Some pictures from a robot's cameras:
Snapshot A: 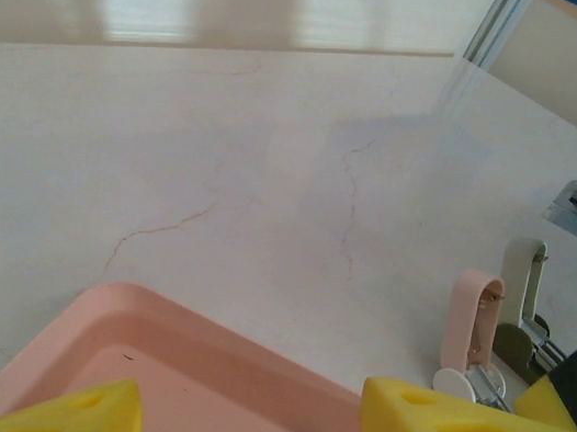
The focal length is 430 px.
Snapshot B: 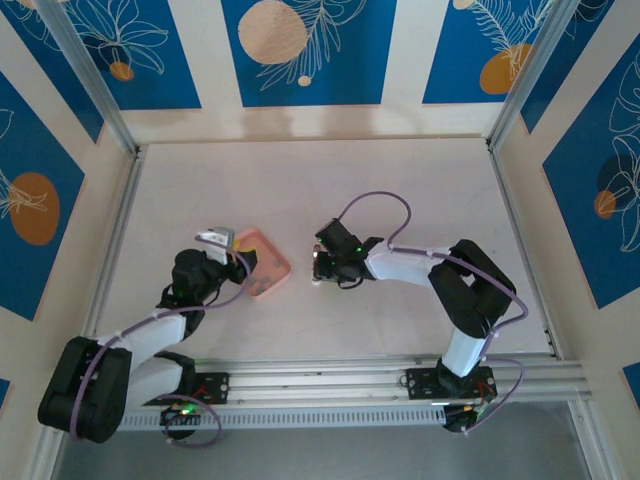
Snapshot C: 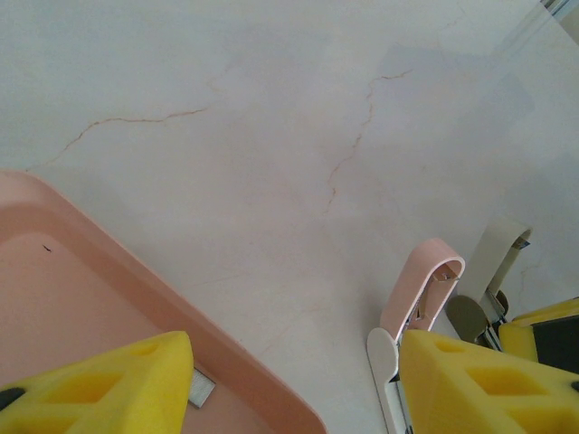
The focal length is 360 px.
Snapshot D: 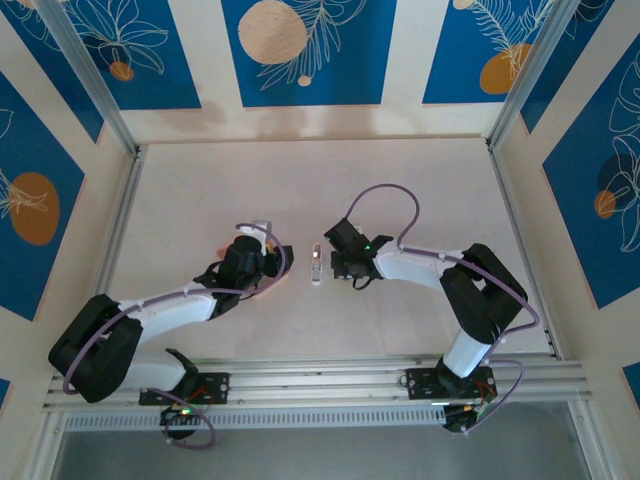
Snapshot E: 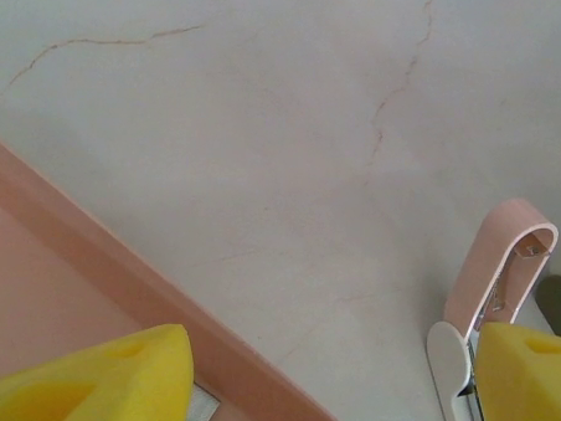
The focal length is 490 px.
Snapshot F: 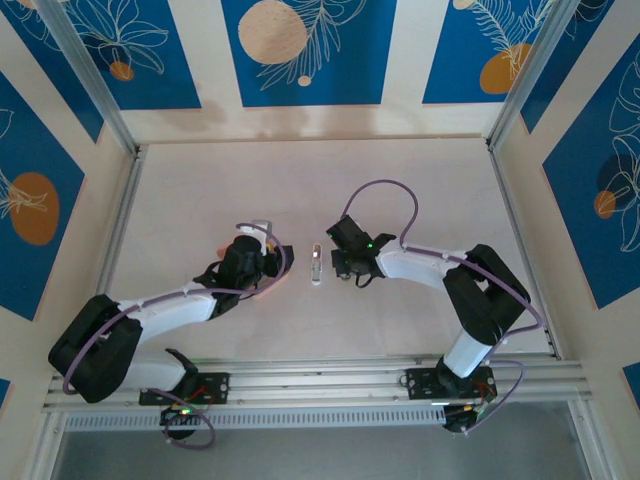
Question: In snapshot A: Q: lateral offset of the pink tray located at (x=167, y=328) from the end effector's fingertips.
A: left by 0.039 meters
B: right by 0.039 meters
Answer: A: left by 0.039 meters

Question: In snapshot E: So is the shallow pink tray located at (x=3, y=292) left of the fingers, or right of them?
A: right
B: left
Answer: B: left

